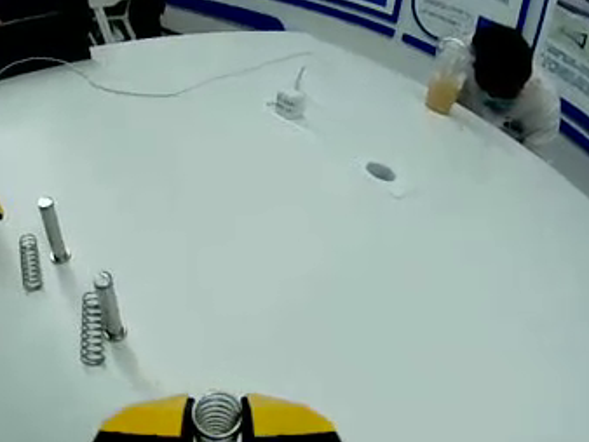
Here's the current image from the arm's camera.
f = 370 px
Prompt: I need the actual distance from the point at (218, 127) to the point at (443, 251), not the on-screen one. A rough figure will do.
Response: 32 cm.

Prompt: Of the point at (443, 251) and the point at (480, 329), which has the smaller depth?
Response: The point at (480, 329).

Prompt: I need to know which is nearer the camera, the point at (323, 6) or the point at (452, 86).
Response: The point at (452, 86).

